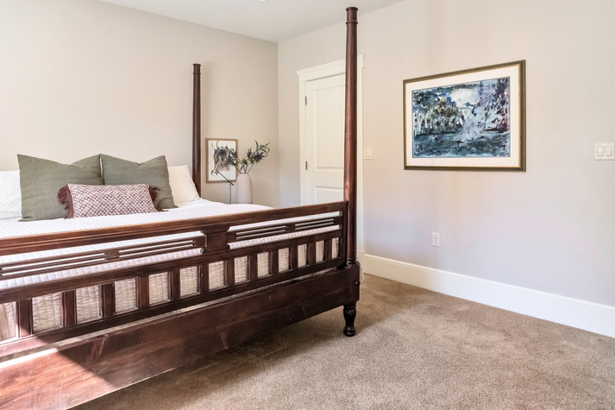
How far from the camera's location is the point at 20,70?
128 inches

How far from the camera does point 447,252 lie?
3.40 metres

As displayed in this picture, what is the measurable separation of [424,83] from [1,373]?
10.5 feet

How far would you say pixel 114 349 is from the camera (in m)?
1.67

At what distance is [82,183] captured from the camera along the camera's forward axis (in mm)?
3038

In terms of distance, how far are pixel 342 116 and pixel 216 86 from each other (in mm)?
1378

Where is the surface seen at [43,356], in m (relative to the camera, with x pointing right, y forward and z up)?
(-0.91, 1.52, -0.52)

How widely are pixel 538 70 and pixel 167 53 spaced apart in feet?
10.6

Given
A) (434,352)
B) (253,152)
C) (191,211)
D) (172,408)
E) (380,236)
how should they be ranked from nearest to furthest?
(172,408)
(434,352)
(191,211)
(380,236)
(253,152)

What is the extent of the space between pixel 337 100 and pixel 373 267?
1.73 metres

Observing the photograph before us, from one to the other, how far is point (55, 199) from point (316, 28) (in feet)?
9.51

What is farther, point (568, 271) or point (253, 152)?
point (253, 152)

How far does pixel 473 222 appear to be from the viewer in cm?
319

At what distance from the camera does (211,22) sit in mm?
4092

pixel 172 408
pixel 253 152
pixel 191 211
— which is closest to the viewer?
pixel 172 408

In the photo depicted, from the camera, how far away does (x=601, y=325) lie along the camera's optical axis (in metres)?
2.56

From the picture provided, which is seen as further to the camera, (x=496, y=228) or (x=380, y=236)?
(x=380, y=236)

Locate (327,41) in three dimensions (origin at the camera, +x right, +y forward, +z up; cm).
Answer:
(22, 423, 171)

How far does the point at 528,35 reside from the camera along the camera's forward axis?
277cm

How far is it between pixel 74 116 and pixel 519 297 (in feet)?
12.4

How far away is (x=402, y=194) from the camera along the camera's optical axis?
3.69m

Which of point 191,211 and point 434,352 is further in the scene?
point 191,211

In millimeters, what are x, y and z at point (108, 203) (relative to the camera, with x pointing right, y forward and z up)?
(-1341, 2893, 18)
